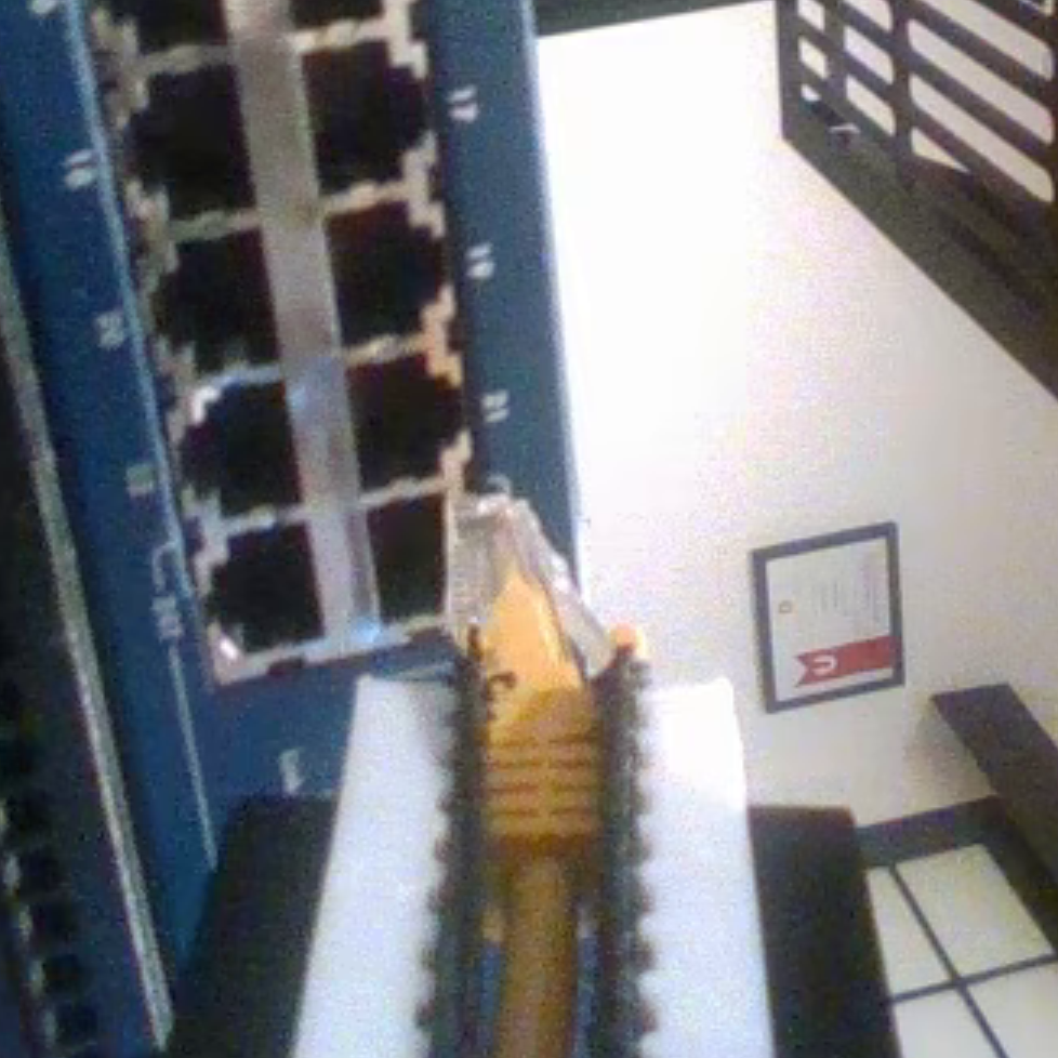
Could you tell me the width of the small framed notice near <825, 621>?
A) 0.31 metres
B) 0.17 metres
A

Which is the more distant of the port block near <254, 173> and the small framed notice near <825, 621>?
A) the port block
B) the small framed notice
B

